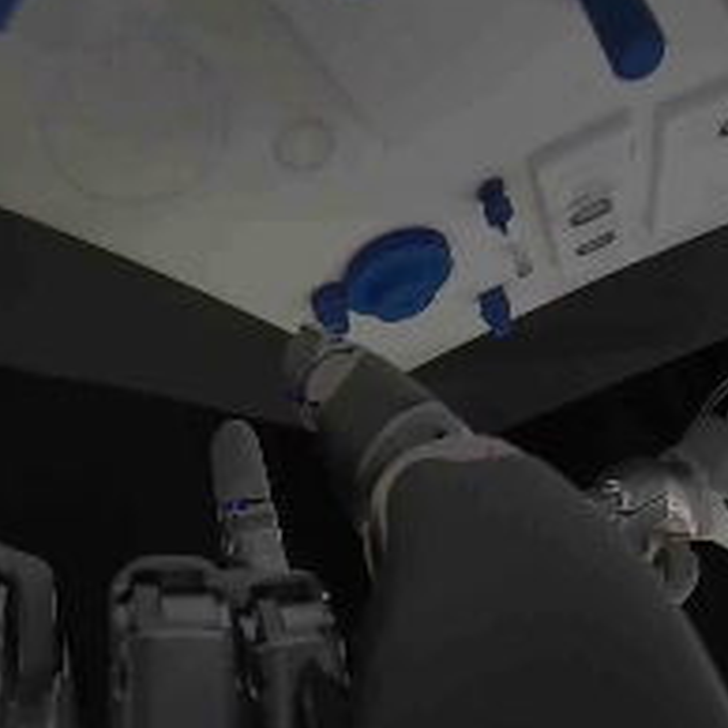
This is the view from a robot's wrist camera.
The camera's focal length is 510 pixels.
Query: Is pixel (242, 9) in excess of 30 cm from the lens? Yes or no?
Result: no
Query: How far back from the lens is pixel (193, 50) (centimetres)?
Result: 14.3 cm
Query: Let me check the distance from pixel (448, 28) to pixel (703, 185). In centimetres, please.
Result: 21.0 cm
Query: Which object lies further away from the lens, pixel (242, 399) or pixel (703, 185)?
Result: pixel (242, 399)
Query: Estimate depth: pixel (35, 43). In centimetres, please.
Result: 11.9 cm
